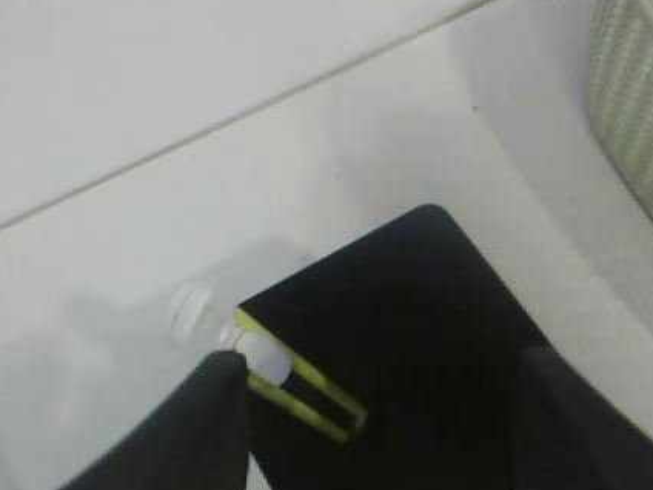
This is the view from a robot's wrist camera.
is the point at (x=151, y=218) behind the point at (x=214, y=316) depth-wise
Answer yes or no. yes
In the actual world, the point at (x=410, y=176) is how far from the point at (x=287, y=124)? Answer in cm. 6.0 centimeters
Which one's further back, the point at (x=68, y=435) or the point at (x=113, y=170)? the point at (x=113, y=170)
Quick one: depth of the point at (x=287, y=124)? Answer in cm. 33.7 centimeters
